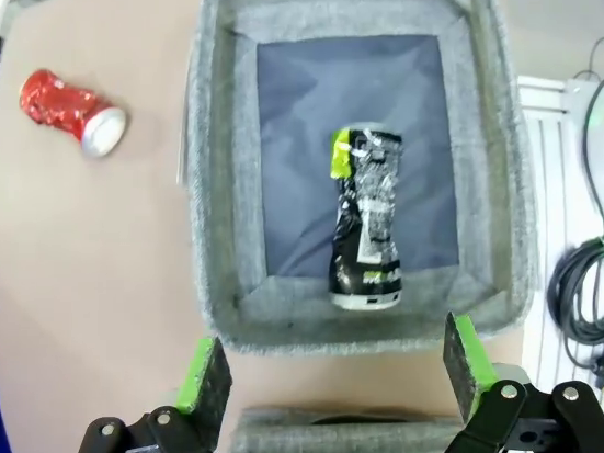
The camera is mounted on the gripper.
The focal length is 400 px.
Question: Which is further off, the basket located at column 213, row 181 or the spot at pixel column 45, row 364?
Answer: spot at pixel column 45, row 364

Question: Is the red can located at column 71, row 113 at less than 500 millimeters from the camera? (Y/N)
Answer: Y.

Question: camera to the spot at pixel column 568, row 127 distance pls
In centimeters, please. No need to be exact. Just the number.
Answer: 44

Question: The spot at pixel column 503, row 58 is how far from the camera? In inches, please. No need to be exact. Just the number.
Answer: 9

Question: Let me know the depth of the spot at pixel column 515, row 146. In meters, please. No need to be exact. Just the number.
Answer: 0.24

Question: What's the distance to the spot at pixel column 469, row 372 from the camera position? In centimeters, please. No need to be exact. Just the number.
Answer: 10

